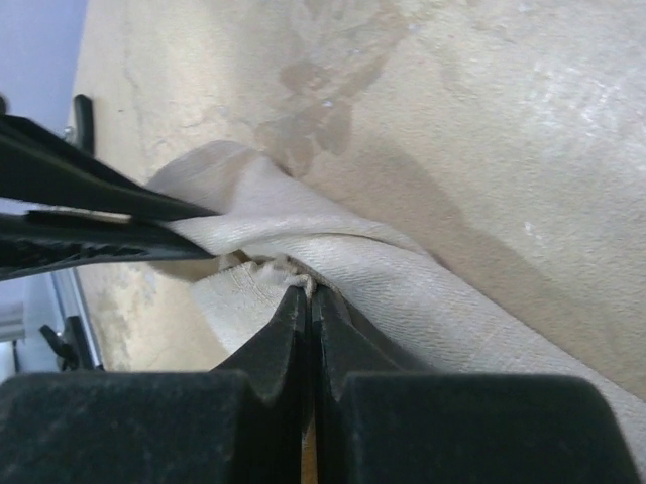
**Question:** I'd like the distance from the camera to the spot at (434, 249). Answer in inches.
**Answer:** ~5.0 inches

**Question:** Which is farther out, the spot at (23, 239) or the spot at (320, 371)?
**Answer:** the spot at (23, 239)

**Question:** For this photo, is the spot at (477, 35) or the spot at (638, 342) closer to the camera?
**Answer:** the spot at (638, 342)

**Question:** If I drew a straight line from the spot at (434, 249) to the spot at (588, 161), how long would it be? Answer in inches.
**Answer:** ~1.8 inches

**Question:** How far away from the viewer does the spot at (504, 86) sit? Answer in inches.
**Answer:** ~4.3 inches

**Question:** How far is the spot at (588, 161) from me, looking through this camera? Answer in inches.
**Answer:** ~3.8 inches

